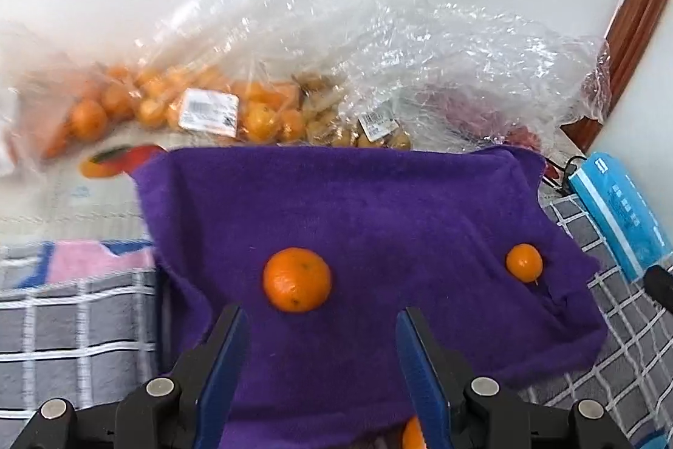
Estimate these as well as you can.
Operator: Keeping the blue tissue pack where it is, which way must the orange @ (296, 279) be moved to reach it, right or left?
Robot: Right
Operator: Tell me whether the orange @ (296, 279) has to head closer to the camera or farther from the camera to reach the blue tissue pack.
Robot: Farther
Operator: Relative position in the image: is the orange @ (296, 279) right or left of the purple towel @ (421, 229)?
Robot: Left
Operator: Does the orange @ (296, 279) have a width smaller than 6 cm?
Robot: Yes
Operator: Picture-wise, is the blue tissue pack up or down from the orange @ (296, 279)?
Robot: Up
